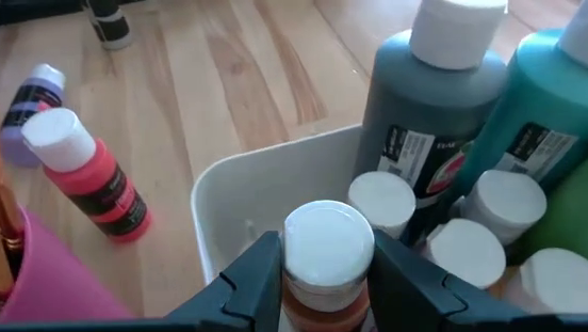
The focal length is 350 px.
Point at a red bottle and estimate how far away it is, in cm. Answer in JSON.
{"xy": [82, 169], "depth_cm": 18.7}
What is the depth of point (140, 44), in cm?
38.6
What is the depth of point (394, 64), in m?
0.129
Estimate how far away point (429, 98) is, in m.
0.122
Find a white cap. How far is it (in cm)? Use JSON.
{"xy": [328, 239], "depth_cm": 9.6}
